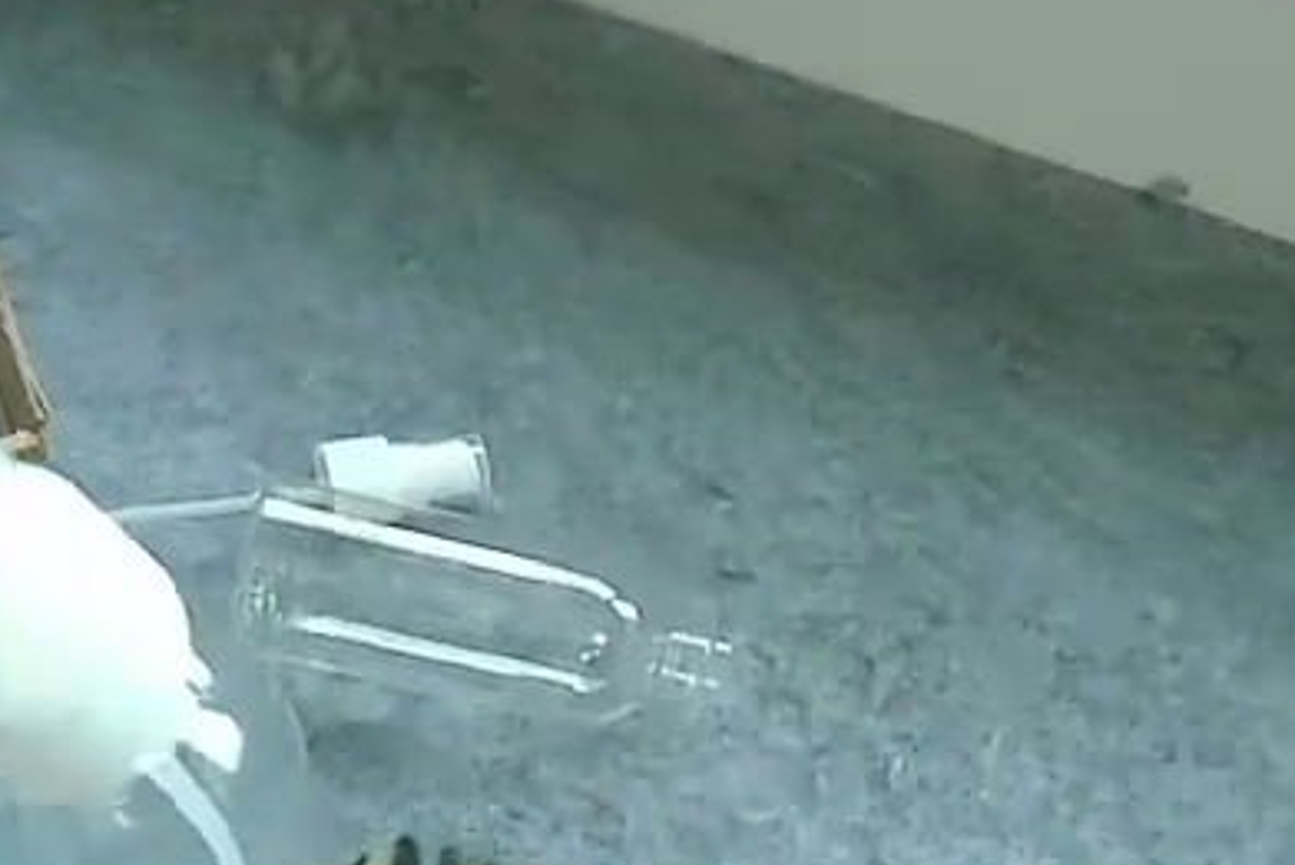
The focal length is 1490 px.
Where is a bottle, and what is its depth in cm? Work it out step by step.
Position in the image: (385, 594)
Edges: (245, 566), (726, 662)
Span in the image = √((726 − 245)² + (662 − 566)²) = 490 px
True span ≈ 12.0 cm
Distance = focal length × true span / span in the image = 1490 × 12.0 / 490 = 36.5 cm
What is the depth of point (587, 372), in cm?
41.5
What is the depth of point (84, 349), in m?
0.40
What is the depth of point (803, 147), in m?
0.48
